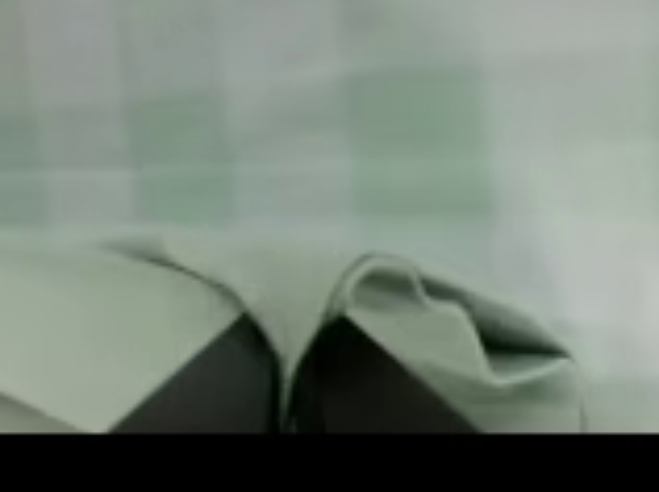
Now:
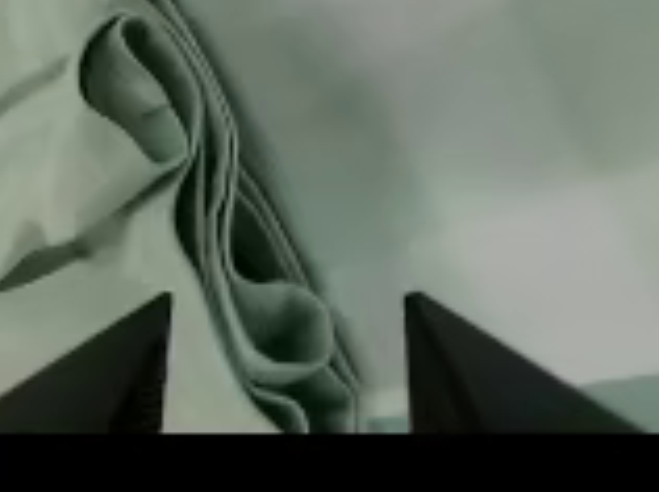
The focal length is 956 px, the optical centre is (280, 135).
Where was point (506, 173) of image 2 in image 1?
out of view
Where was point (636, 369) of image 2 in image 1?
out of view
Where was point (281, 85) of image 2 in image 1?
out of view
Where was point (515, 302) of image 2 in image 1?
out of view
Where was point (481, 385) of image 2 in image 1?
on the gripper
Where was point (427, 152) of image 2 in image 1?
out of view
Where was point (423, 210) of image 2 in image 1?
out of view
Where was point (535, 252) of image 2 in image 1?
out of view
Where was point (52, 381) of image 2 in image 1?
on the gripper
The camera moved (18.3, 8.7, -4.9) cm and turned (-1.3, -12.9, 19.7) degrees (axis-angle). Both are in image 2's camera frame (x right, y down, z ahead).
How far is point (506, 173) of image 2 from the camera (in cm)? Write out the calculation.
In image 1: out of view, so can't triangulate
Depth ≈ 20.9 cm
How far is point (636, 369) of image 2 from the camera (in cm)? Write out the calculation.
In image 1: out of view, so can't triangulate
Depth ≈ 20.1 cm
